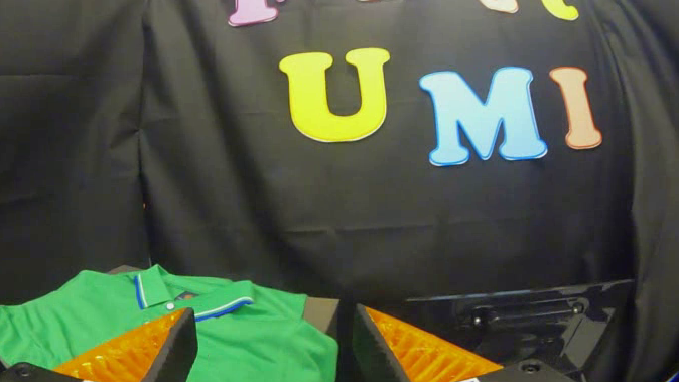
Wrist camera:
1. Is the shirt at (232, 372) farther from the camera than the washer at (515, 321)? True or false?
false
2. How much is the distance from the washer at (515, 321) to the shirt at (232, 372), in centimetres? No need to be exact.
around 36 cm
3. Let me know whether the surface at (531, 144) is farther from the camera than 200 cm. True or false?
false
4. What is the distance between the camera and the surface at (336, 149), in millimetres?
around 940 mm
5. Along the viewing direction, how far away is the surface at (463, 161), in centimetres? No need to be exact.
around 90 cm
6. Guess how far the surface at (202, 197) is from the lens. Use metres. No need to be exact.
around 0.94 m
